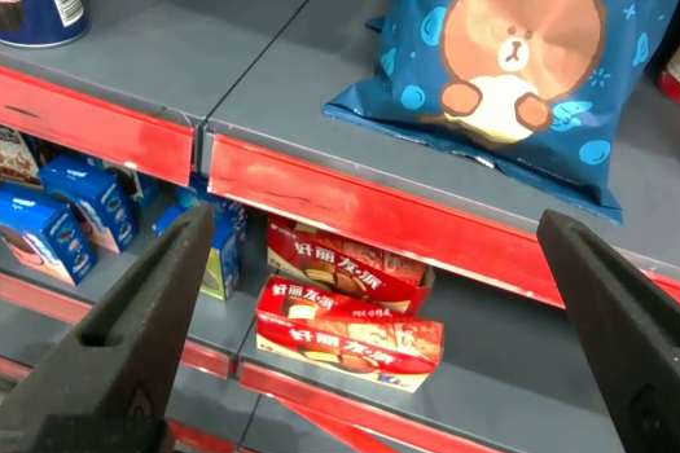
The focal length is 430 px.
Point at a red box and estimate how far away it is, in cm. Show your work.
Pixel: (349, 267)
Opposite edges: (268, 239), (428, 294)
Apparent span = sqrt((428 - 268)^2 + (294 - 239)^2) = 169 px
Real span: about 24.8 cm
Depth = focal length * real span / apparent span = 430 * 24.8 / 169 = 63.1 cm
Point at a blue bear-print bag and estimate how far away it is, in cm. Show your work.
Pixel: (501, 83)
Opposite edges: (379, 42), (623, 105)
Apparent span = sqrt((623 - 379)^2 + (105 - 42)^2) = 252 px
Real span: about 15.0 cm
Depth = focal length * real span / apparent span = 430 * 15.0 / 252 = 25.6 cm
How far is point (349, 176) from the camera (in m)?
0.273
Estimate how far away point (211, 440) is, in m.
0.806
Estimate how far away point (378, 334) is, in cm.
52.5
